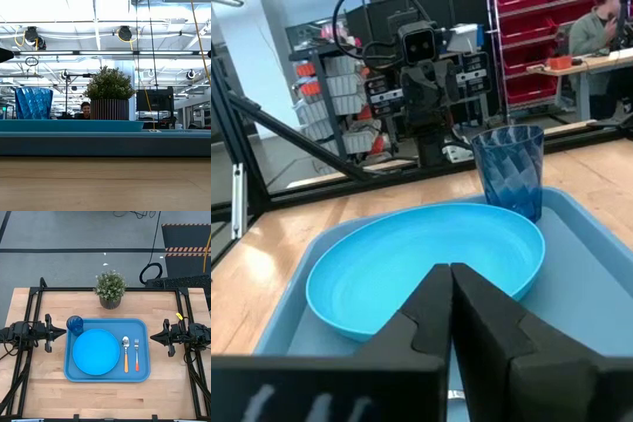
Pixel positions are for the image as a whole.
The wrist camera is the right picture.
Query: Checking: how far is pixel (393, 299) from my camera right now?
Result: about 37.8 cm
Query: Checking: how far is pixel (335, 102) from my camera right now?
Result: about 250.6 cm
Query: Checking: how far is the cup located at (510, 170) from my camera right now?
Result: about 43.9 cm
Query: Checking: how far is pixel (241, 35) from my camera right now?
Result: about 435.2 cm
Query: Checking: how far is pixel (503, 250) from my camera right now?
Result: about 40.4 cm
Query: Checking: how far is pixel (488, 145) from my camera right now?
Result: about 43.4 cm
